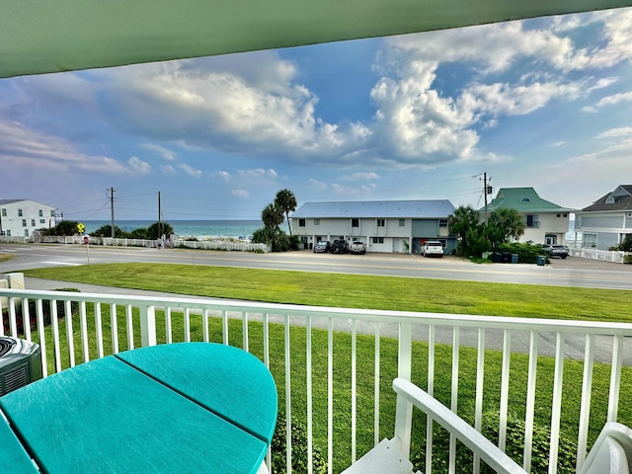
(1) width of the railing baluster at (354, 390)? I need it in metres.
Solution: 0.03 metres
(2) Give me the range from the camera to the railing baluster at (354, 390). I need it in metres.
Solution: 1.90 metres
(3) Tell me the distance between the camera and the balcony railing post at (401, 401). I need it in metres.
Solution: 1.61 metres
